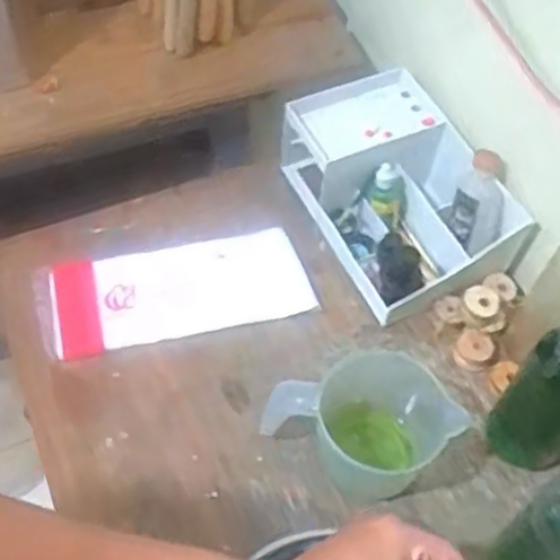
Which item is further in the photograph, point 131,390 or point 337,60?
point 337,60

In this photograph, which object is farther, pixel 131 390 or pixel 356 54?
pixel 356 54

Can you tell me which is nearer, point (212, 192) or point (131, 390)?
point (131, 390)

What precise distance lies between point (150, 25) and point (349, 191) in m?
0.292

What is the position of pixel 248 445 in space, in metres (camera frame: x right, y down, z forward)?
(-0.028, 0.144, 0.719)

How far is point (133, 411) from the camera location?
74.3 centimetres

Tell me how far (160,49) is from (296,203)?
228mm

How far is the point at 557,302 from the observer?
0.723 m

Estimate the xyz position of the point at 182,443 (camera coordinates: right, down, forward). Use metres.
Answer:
(-0.089, 0.146, 0.736)

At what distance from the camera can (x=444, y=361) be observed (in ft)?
2.606

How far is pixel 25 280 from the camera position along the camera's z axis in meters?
0.810

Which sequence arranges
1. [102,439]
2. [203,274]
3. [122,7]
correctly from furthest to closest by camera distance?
[122,7], [203,274], [102,439]

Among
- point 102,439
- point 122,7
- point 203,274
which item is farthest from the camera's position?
point 122,7

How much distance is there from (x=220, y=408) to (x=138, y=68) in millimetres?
379

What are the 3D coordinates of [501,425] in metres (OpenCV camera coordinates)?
(0.187, 0.122, 0.718)

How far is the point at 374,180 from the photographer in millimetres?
828

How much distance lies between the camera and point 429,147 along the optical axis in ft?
2.738

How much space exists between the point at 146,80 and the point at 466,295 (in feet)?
1.310

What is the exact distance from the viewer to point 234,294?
2.646 feet

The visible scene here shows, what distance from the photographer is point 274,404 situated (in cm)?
67.4

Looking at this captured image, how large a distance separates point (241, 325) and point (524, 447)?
0.274m

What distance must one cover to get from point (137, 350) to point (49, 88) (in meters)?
0.299

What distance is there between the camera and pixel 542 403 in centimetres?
66.1
